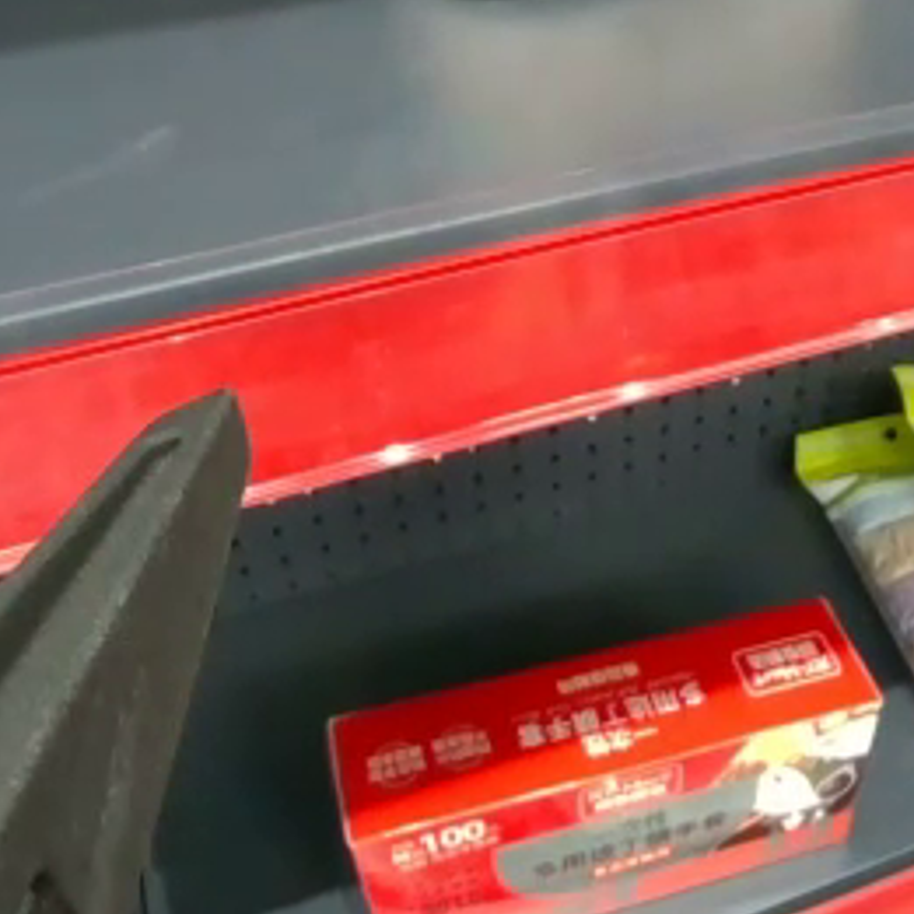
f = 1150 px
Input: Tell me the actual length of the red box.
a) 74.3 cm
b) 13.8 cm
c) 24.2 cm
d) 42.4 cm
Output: c
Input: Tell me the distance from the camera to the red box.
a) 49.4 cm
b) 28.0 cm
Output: a
